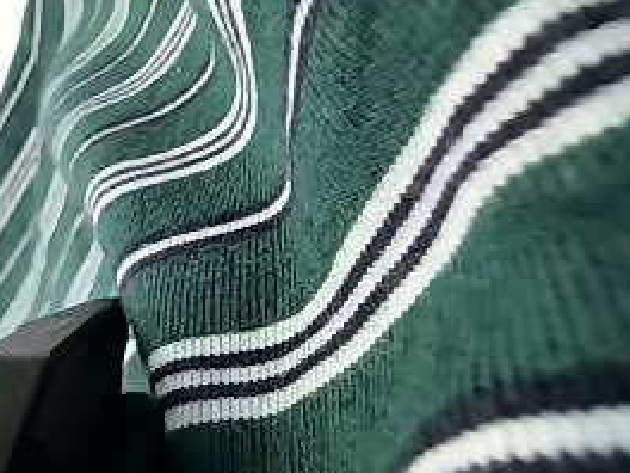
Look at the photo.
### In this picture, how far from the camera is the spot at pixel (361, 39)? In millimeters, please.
68 millimeters

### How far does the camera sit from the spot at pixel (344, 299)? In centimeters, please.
7.7 centimeters

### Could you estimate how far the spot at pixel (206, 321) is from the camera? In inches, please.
3.2 inches

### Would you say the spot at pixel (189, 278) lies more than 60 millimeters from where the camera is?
yes

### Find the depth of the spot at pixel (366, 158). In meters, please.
0.071 meters

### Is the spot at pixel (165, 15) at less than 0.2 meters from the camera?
yes

